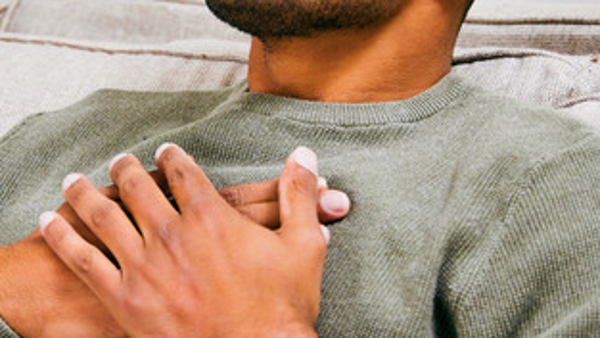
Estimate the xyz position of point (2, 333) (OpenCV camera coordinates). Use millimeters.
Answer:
(-211, 116, 898)

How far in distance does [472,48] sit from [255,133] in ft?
0.93

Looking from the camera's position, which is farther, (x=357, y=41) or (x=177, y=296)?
(x=357, y=41)

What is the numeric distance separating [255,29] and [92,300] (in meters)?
0.26

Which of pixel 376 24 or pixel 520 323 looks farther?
pixel 376 24

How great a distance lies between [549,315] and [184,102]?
422mm

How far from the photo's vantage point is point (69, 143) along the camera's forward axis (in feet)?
3.57

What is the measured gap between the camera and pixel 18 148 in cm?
108

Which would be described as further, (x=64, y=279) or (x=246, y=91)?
(x=246, y=91)

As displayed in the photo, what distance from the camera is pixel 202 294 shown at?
809 mm

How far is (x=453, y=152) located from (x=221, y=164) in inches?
7.5

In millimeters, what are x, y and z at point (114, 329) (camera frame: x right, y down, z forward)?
(-131, 112, 894)

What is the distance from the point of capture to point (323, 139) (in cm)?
98

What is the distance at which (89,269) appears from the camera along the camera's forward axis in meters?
0.86

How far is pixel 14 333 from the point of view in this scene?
90cm

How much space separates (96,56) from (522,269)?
58 cm

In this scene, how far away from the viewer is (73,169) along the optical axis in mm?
1063

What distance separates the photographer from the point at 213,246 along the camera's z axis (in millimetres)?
819

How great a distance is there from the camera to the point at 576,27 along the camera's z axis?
1.21 metres

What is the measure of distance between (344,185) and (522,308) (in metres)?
0.16

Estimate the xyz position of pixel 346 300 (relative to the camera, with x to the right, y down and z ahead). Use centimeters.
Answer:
(3, 9, 86)
